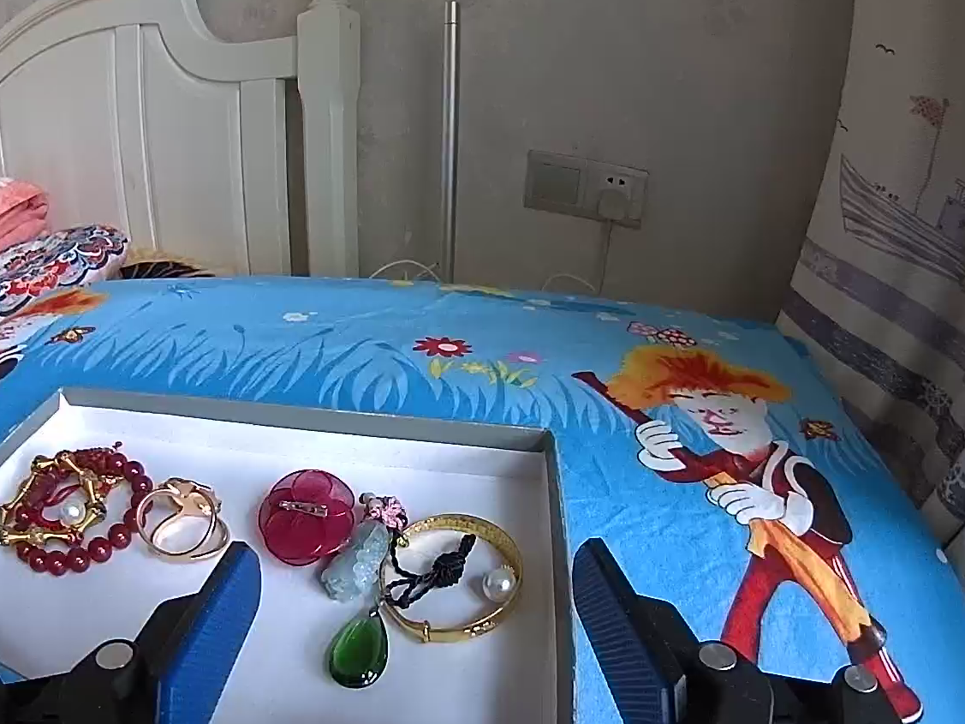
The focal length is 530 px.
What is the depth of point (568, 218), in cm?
71.0
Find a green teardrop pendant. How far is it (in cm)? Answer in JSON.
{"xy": [360, 651], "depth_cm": 17.5}
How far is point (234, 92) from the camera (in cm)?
70.9
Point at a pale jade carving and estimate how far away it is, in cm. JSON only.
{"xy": [360, 560], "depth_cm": 19.9}
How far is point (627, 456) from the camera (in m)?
0.283
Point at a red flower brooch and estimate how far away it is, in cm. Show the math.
Pixel: (304, 514)
Edge pixels: (271, 553), (343, 481)
Apparent size = sqrt((343 - 271)**2 + (553 - 481)**2) = 102 px
Real size ~ 4.4 cm
Distance = focal length * real size / apparent size = 530 * 4.4 / 102 = 22.9 cm
